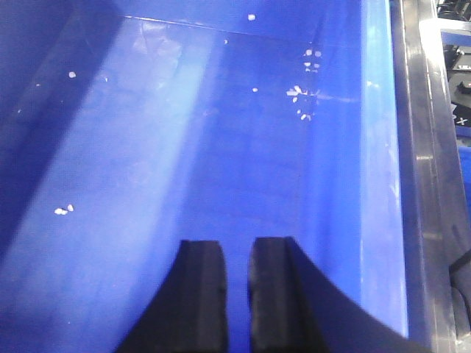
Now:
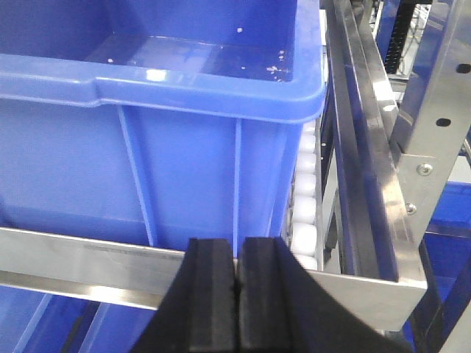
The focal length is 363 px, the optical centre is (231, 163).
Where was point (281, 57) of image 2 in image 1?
[308, 64]
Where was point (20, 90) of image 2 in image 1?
out of view
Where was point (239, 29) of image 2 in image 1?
[251, 16]
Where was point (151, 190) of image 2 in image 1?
out of view
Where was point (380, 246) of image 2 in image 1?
out of view
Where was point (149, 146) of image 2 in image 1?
out of view
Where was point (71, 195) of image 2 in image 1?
out of view
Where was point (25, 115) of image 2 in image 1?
out of view
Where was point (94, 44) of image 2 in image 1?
[48, 42]
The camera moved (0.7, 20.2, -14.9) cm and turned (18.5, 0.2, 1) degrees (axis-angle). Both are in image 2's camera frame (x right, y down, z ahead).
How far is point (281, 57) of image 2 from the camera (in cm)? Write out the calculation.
Same point in image 1: (308, 64)
Lens distortion: small
Corrected for the turn = (308, 64) rotated by (-18.5, -0.2, -1) degrees = (303, 182)
Disparity in y = 182 - 57 = 125 px
Pixels from centre = 182 - 163 = 19 px
Depth = (focal length * move down - pixels from centre * move ahead) / disparity = (363 * 20.2 - 19 * (-14.9)) / 125 = (7332.6 - (-283.1)) / 125 = 7615.7 / 125 = 60.9 cm
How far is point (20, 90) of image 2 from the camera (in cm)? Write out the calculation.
Same point in image 1: out of view, so can't triangulate
Depth ≈ 18.9 cm
